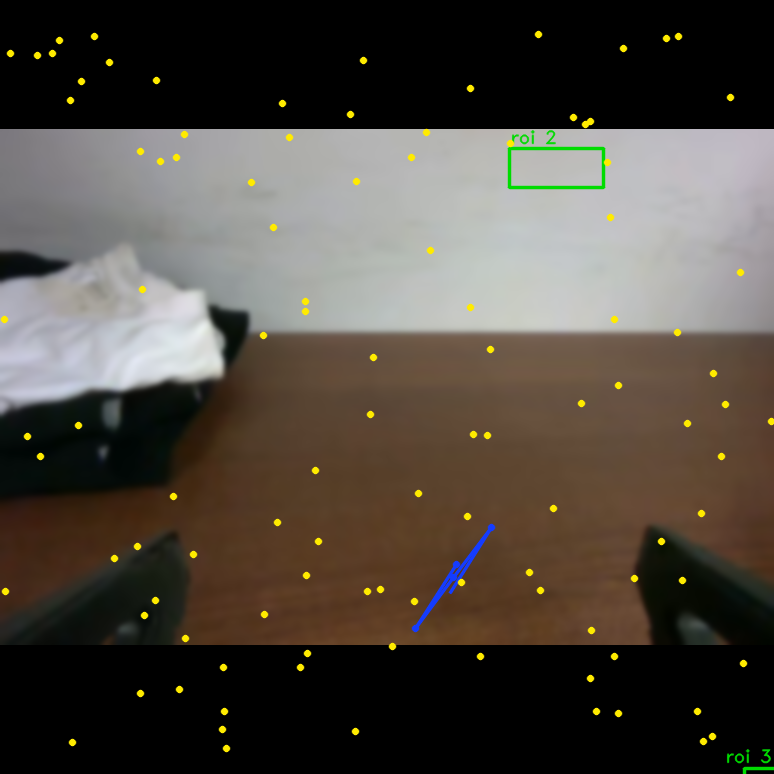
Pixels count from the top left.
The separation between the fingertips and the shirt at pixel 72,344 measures 0.372m.
